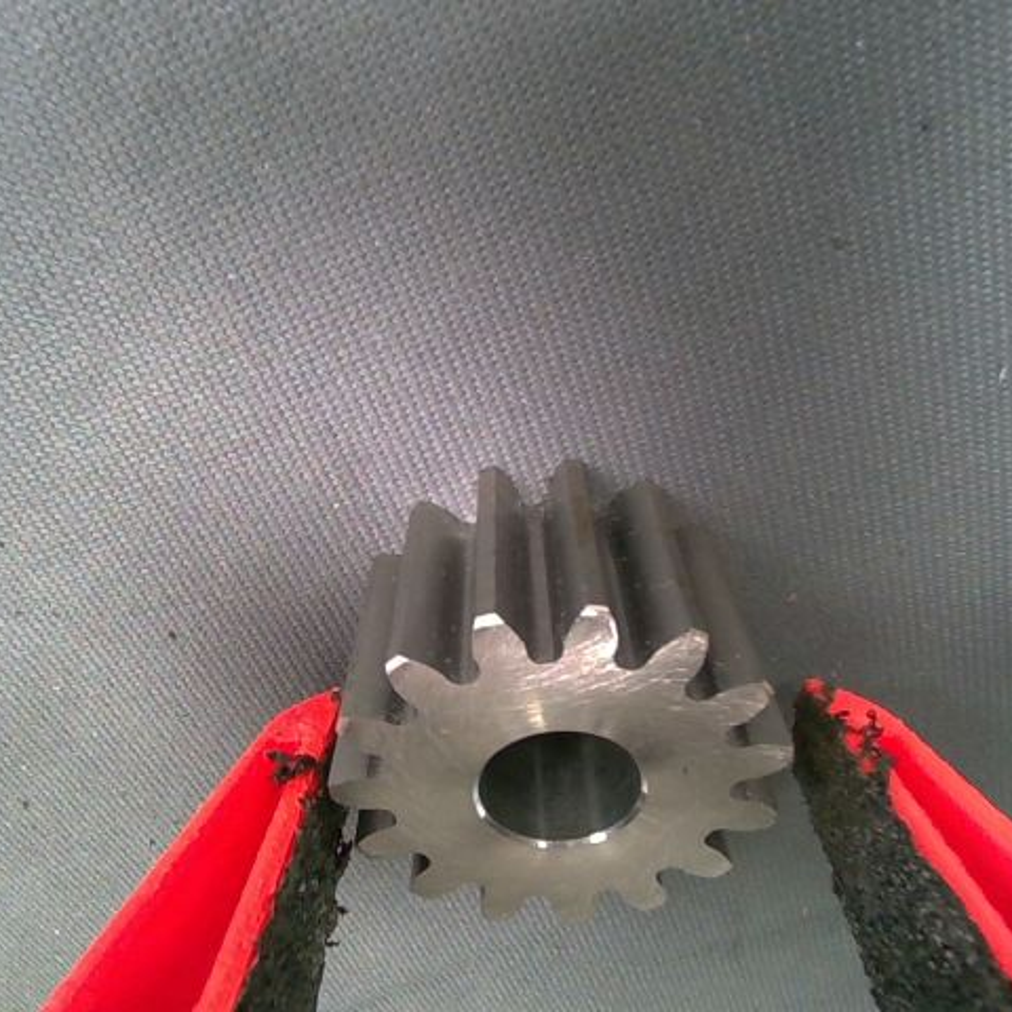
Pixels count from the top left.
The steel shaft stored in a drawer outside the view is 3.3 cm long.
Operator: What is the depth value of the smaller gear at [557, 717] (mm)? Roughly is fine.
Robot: around 71 millimeters
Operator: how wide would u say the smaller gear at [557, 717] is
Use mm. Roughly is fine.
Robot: around 42 millimeters
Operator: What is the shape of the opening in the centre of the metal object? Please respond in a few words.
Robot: Round, like a circle
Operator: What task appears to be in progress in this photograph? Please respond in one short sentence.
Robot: A gripper appears to be grasping or releasing a metal gear on a grey textured surface.
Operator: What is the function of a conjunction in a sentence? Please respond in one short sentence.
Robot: A conjunction joins words, phrases or clauses together.
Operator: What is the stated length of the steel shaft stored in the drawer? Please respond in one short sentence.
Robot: The steel shaft is stated to be 3.3 cm long.
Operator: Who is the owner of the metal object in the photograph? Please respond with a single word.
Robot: Unknown
